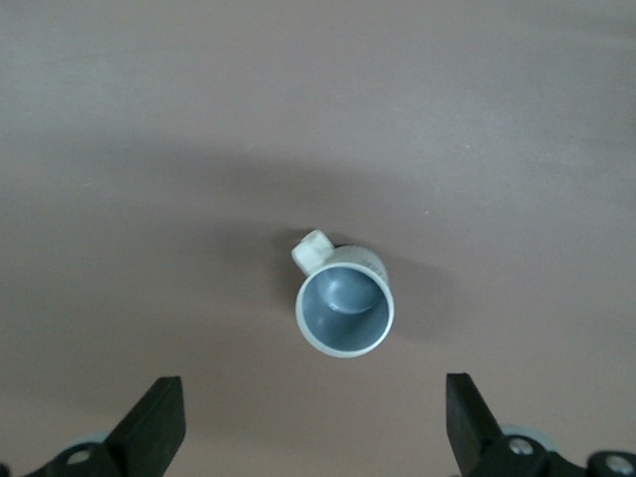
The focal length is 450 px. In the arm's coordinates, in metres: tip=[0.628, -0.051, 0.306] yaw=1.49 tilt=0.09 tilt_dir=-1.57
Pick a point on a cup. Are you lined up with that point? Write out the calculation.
Cup: at (346, 307)
Going straight down, the gripper lands at: (359, 239)
Offset right in the image: about -0.014 m
Offset up in the image: about -0.071 m
Image right, in the arm's axes = (cos(yaw), sin(yaw)) = (cos(1.49), sin(1.49)) = (0.081, 0.997)
Image up, in the arm's axes = (-sin(yaw), cos(yaw)) = (-0.997, 0.081)
Move = offset right * image right + offset up * image up = -0.014 * (0.081, 0.997) + (-0.071) * (-0.997, 0.081) = (0.070, -0.020) m
Target = tip + move = (0.628, -0.051) + (0.070, -0.020) = (0.698, -0.071) m
Distance to move = sqrt(0.070^2 + (-0.020)^2) = 0.073 m
Lined up (within 0.02 m)? 0.073 >= 0.02, so no
